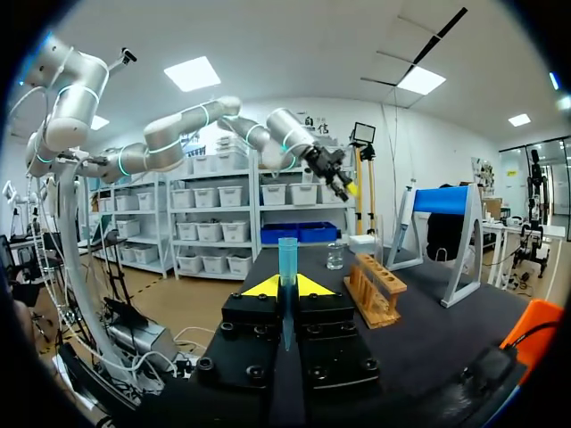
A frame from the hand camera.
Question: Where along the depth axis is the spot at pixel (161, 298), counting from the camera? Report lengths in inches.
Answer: 61.3 in

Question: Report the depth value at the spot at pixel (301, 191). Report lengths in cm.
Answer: 200.9 cm

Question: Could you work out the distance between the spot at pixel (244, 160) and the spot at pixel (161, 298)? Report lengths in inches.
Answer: 77.7 in

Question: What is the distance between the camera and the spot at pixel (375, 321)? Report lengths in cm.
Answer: 28.1 cm

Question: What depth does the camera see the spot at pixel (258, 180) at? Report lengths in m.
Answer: 2.086 m

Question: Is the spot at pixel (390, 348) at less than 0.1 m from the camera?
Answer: no

